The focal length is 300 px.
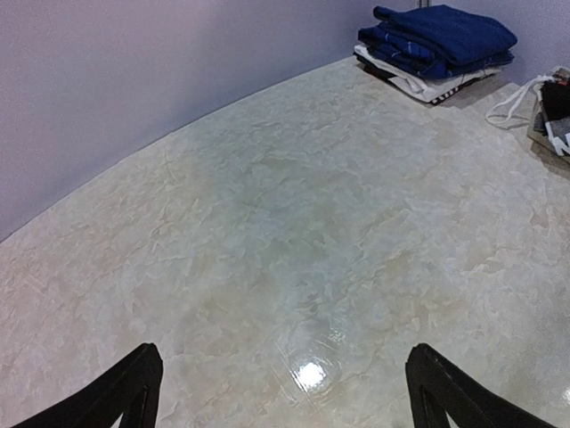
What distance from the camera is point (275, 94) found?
54.8 cm

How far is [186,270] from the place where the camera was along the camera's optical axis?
1.071 feet

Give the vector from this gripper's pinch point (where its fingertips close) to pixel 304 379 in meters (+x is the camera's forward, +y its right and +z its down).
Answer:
(0.141, 0.018, 0.093)

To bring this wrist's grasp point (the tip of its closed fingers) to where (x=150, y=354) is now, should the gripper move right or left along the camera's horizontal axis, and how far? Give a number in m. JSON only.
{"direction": "left", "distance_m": 0.045}

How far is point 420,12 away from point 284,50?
29.3 centimetres

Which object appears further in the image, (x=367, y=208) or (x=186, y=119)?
(x=186, y=119)

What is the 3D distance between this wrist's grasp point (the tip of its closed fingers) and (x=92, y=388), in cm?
6.1

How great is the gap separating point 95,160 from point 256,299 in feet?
1.400

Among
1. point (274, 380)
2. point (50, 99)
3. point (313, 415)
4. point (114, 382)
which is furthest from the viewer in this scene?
point (50, 99)

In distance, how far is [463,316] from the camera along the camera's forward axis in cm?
23.8

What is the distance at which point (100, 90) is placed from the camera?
427mm

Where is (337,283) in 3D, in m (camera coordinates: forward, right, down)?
(0.287, 0.054, 0.073)

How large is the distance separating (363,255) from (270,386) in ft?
0.518

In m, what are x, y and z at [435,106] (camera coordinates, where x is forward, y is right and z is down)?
(0.450, 0.258, -0.174)

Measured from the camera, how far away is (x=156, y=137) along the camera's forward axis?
1.765 feet

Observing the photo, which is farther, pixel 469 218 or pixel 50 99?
pixel 50 99

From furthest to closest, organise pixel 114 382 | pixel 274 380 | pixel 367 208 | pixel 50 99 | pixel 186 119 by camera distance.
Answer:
1. pixel 186 119
2. pixel 50 99
3. pixel 367 208
4. pixel 274 380
5. pixel 114 382

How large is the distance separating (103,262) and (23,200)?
0.300 meters

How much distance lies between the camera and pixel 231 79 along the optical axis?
0.546 m

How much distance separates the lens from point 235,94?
1.876 feet

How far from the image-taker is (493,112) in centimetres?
42.1

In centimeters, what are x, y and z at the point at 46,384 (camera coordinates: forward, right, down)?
(24.5, -28.4, 21.1)

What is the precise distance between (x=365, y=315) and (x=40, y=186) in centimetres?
59.4

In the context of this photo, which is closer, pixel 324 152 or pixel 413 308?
pixel 413 308

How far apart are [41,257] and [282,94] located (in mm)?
514

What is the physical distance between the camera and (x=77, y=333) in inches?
11.36

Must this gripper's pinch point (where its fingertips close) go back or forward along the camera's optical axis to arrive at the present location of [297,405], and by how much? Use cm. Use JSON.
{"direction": "forward", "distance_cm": 12.6}
